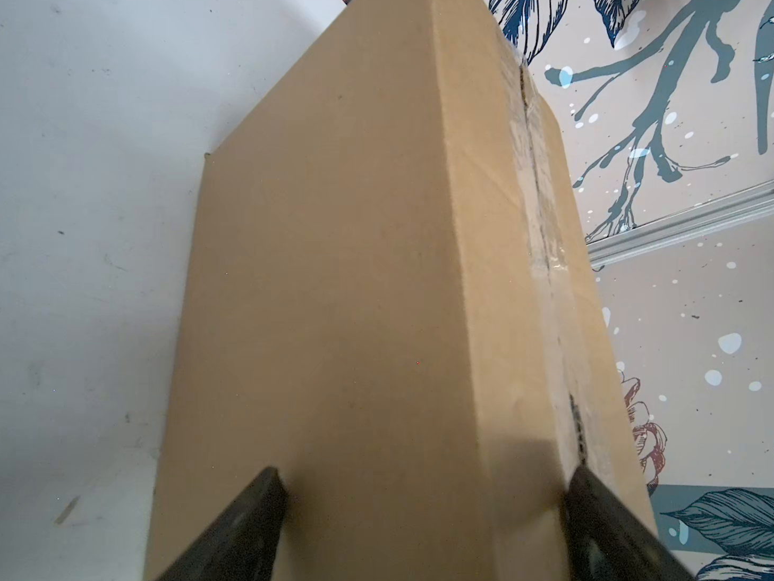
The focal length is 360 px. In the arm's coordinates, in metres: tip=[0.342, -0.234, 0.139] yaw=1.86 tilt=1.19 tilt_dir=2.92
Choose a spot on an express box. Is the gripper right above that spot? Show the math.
Express box: at (345, 298)
Spot straight below the gripper: (418, 485)
Error right in the picture ≈ -0.026 m
Error up in the picture ≈ 0.042 m
Picture right, in the arm's axes = (cos(yaw), sin(yaw)) = (cos(1.86), sin(1.86)) = (-0.285, 0.958)
Picture up, in the arm's axes = (-sin(yaw), cos(yaw)) = (-0.958, -0.285)
Move = error right × picture right + error up × picture up = -0.026 × (-0.285, 0.958) + 0.042 × (-0.958, -0.285) = (-0.033, -0.037) m
New position = tip + move = (0.342, -0.234) + (-0.033, -0.037) = (0.309, -0.271) m
Length of the move = √((-0.033)² + (-0.037)²) = 0.050 m
Lined up (within 0.02 m)? 0.050 ≥ 0.02, so no
